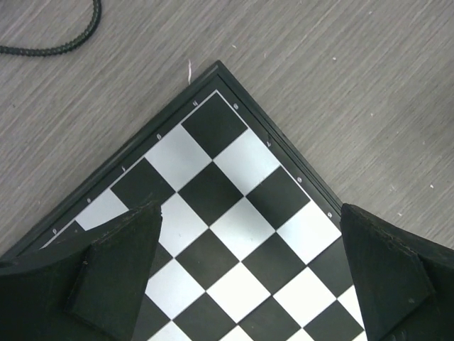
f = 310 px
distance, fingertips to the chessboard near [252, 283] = 11 centimetres
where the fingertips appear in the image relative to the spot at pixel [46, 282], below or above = above
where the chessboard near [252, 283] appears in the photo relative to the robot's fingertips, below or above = below
